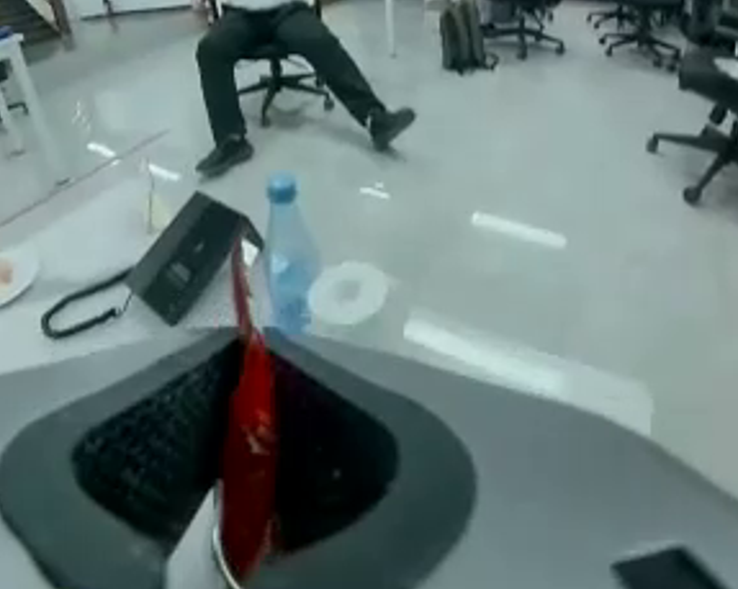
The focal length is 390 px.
The spot at pixel (541, 142) and the spot at pixel (101, 91): which one is nearer to the camera? Answer in a sentence. The spot at pixel (541, 142) sits closer.
i need the depth for the spot at pixel (204, 222)
Tell me briefly. 0.53 m, roughly.
Is the spot at pixel (14, 330) out past 1 m from the camera? no
Is the spot at pixel (356, 99) nearer to the point the photo was taken from than the spot at pixel (204, 145)? yes
Is the spot at pixel (68, 99) less than 4.1 m away from where the picture was taken? yes
What's the length of the vector from the spot at pixel (356, 99) to the spot at pixel (204, 222)? Tell me briefly. 1.21 m or so.
